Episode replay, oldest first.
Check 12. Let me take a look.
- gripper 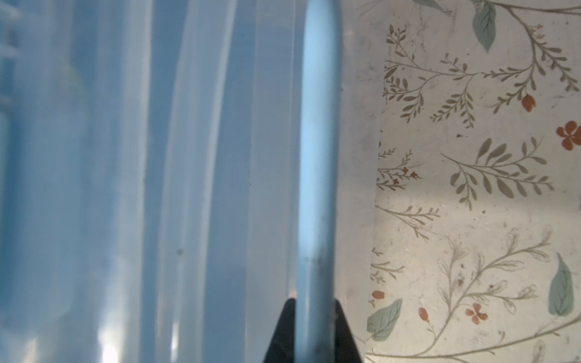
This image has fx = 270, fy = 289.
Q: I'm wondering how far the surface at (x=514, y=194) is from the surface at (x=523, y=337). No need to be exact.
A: Somewhere around 3 in.
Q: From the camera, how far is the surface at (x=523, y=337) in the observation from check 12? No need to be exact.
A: Around 6 in.
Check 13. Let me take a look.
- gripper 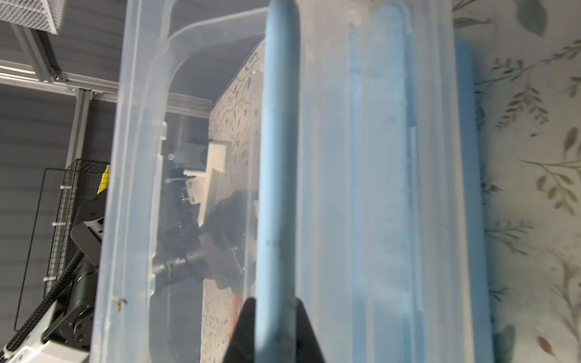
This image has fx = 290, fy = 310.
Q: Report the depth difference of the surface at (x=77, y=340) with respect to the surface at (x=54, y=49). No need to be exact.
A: Just about -13 in.
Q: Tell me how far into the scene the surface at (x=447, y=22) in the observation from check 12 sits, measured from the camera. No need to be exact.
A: That's 7 in.
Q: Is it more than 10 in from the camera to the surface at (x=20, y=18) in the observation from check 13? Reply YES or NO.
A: YES
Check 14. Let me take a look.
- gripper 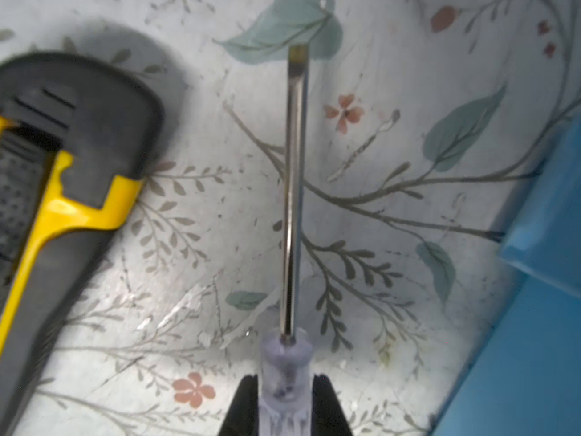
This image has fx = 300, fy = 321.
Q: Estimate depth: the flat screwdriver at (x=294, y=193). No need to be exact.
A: I'd say 4 in.
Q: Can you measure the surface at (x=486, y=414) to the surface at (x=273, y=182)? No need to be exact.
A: I'd say 4 in.
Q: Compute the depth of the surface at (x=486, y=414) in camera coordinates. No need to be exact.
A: It's 4 in away.
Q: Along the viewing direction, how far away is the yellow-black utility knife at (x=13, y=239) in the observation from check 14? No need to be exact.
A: Around 3 in.
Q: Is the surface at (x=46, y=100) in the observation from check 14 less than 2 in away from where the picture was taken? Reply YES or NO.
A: NO
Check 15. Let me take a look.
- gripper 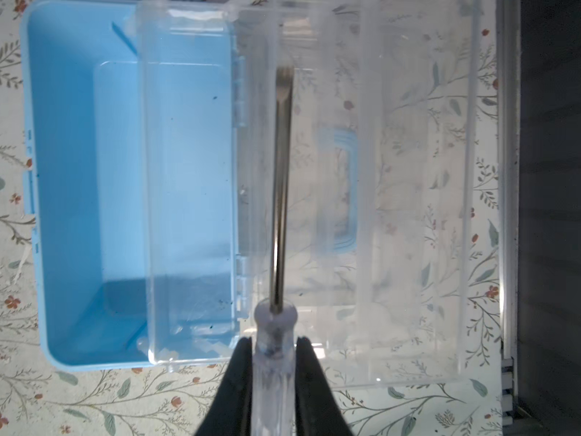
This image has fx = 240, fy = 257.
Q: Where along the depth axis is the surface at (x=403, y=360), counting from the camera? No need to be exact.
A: Maybe 12 in.
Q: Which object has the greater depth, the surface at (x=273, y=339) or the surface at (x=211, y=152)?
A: Looks like the surface at (x=211, y=152).
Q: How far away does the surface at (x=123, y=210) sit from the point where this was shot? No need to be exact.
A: Approximately 10 in.
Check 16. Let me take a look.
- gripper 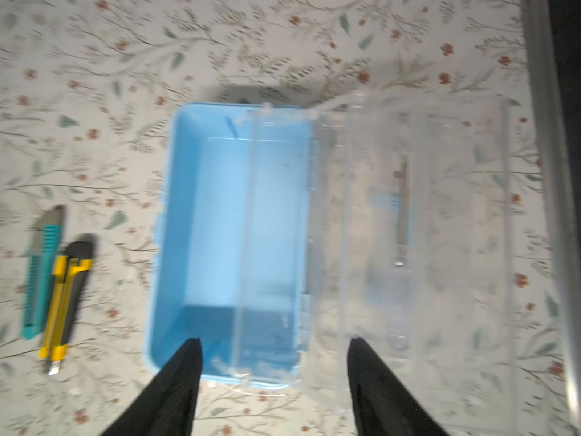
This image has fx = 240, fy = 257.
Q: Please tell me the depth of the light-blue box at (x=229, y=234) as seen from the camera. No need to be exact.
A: Somewhere near 13 in.
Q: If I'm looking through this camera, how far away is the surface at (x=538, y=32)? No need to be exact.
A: Its depth is about 14 in.
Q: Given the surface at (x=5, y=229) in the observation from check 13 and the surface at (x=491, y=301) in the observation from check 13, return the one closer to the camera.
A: Looks like the surface at (x=491, y=301) in the observation from check 13.
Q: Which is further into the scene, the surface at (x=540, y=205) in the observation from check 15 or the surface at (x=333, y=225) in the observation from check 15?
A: My answer is the surface at (x=540, y=205) in the observation from check 15.
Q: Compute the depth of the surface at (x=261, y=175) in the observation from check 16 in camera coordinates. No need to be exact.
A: The camera is 13 in from the surface at (x=261, y=175) in the observation from check 16.
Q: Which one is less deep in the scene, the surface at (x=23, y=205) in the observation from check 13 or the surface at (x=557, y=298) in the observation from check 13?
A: The surface at (x=557, y=298) in the observation from check 13, it seems.
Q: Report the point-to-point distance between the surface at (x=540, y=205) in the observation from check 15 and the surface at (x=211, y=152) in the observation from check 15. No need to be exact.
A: Looks like 16 in.
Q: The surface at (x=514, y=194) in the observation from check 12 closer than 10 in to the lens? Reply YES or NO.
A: YES
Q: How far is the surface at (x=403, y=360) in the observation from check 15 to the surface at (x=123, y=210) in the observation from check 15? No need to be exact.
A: ~14 in
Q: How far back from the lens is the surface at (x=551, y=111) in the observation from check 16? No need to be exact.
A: Depth: 13 in.
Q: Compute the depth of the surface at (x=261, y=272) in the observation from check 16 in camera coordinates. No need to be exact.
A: Depth: 12 in.
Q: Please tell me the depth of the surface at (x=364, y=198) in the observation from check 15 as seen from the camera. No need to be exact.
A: It's roughly 11 in from the lens.
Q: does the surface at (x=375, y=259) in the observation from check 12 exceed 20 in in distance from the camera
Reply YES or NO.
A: NO
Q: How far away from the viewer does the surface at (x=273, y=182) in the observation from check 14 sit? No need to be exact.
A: It's roughly 4 in from the lens.
